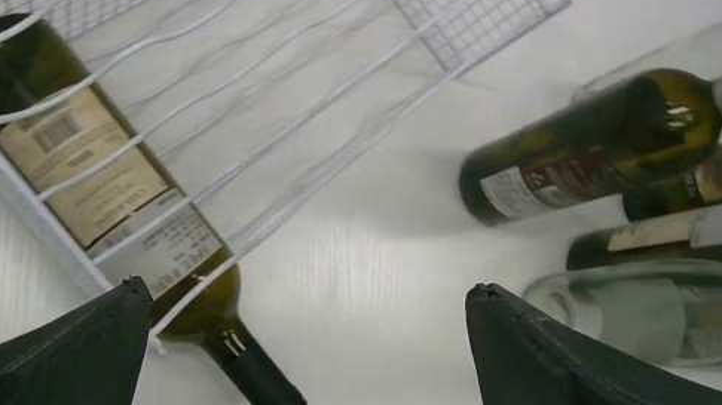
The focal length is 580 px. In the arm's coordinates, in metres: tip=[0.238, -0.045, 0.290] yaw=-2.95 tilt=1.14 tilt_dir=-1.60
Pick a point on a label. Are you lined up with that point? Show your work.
Label: pixel (669, 229)
Where the gripper would land if lowered straight down: (171, 325)
Error right in the image: about 0.383 m
Error up in the image: about 0.080 m
Image right, in the arm's axes = (cos(yaw), sin(yaw)) = (cos(-2.95), sin(-2.95)) = (-0.982, -0.190)
Image up, in the arm's axes = (-sin(yaw), cos(yaw)) = (0.190, -0.982)
Move = error right * image right + error up * image up = 0.383 * (-0.982, -0.190) + 0.080 * (0.190, -0.982) = (-0.361, -0.151) m
Goal = tip + move = (0.238, -0.045) + (-0.361, -0.151) = (-0.123, -0.196) m
Distance to move = sqrt((-0.361)^2 + (-0.151)^2) = 0.391 m
Lined up (within 0.02 m)? 0.391 >= 0.02, so no
